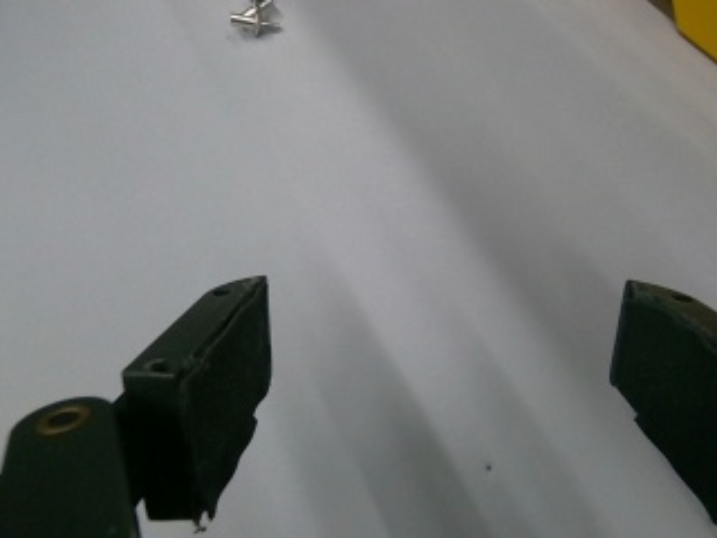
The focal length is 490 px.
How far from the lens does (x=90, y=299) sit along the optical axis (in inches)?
6.39

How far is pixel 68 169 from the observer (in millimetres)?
188

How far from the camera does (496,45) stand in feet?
0.62

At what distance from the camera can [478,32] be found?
0.19 m

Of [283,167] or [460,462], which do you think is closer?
[460,462]

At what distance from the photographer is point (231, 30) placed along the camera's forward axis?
21.1 centimetres

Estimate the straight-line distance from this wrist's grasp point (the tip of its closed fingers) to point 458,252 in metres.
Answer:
0.04

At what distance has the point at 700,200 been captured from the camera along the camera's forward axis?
15.3cm

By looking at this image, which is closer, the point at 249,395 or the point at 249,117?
the point at 249,395

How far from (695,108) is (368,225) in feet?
0.42

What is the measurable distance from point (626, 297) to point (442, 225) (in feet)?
0.24

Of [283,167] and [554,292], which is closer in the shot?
[554,292]

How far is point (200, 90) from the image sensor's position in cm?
19.7

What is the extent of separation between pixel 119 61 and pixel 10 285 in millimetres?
103

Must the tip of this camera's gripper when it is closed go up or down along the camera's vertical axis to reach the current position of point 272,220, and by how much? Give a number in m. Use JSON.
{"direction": "up", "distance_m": 0.023}

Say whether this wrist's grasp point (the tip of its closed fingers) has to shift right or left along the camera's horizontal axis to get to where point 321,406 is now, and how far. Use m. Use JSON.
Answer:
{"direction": "left", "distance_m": 0.027}

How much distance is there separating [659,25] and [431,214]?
128 mm

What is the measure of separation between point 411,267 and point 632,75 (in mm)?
116

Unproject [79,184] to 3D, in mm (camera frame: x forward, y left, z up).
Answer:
(184, 101, 31)

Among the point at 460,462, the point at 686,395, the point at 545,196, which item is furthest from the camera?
the point at 545,196

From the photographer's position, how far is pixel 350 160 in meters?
0.17

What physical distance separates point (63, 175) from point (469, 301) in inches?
6.06

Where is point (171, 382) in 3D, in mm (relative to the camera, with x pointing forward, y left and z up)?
(60, 22, -14)

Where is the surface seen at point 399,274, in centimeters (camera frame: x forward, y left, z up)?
(15.2, -1.3, -0.2)

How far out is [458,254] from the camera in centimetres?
15.2

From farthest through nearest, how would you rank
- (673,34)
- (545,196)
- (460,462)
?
(673,34) → (545,196) → (460,462)

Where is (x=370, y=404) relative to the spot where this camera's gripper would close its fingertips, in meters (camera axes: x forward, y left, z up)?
(0.025, 0.013, -0.031)
